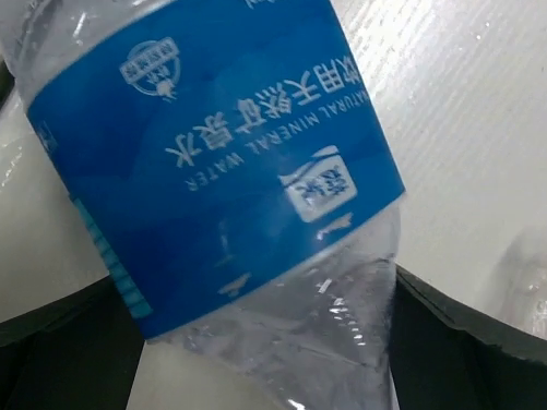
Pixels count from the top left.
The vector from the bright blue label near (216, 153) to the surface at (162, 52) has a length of 24 mm.
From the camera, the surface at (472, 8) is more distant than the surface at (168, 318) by 47 mm.
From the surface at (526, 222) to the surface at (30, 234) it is 177 mm.
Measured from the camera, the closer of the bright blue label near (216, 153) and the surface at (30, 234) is the bright blue label near (216, 153).
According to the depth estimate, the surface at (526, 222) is 156 mm from the camera.
